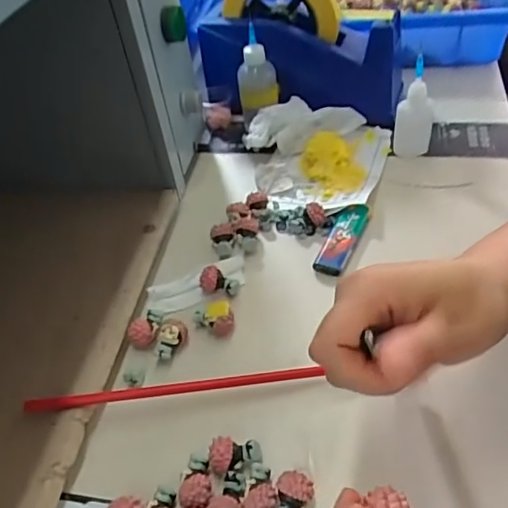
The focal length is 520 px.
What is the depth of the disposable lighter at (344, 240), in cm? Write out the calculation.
Edges: (360, 204), (326, 274)
Actual size ≈ 6.2 cm
Size in the image = √((360 − 326)² + (274 − 204)²) = 78 px
Depth = focal length × actual size / size in the image = 520 × 6.2 / 78 = 41.3 cm
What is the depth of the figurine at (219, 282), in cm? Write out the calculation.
Edges: (199, 282), (239, 282)
Actual size ≈ 3.0 cm
Size in the image = 239 − 199 = 40 px
Depth = focal length × actual size / size in the image = 520 × 3.0 / 40 = 39.0 cm
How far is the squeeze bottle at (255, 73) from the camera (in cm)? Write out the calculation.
Edges: (251, 21), (246, 126)
Actual size ≈ 10.3 cm
Size in the image = √((251 − 246)² + (126 − 21)²) = 105 px
Depth = focal length × actual size / size in the image = 520 × 10.3 / 105 = 51.0 cm
